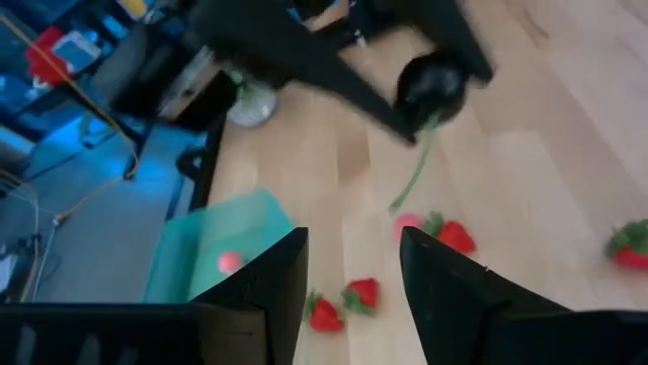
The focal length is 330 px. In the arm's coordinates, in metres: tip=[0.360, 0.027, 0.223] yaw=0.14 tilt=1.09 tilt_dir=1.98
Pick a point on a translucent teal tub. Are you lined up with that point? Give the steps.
Translucent teal tub: pixel (241, 224)
Going straight down, the gripper lands at: (465, 363)
Offset right in the image ≈ -0.254 m
Offset up in the image ≈ 0.193 m
Image right, in the arm's axes = (cos(yaw), sin(yaw)) = (cos(0.14), sin(0.14)) = (0.990, 0.140)
Image up, in the arm's axes = (-sin(yaw), cos(yaw)) = (-0.140, 0.990)
Move = offset right × image right + offset up × image up = -0.254 × (0.990, 0.140) + 0.193 × (-0.140, 0.990) = (-0.278, 0.156) m
Goal = tip + move = (0.360, 0.027) + (-0.278, 0.156) = (0.082, 0.183) m
Length of the move = √((-0.278)² + 0.156²) = 0.319 m
Lined up (within 0.02 m)? 0.319 ≥ 0.02, so no
